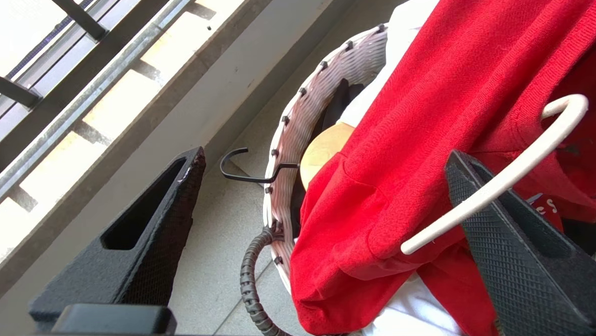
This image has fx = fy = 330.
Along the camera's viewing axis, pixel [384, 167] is 8.7 inches out.
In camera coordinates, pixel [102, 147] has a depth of 19.9 inches.
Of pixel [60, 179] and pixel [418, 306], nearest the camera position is pixel [418, 306].
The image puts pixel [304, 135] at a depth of 16.6 inches.
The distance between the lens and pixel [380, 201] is 9.4 inches.
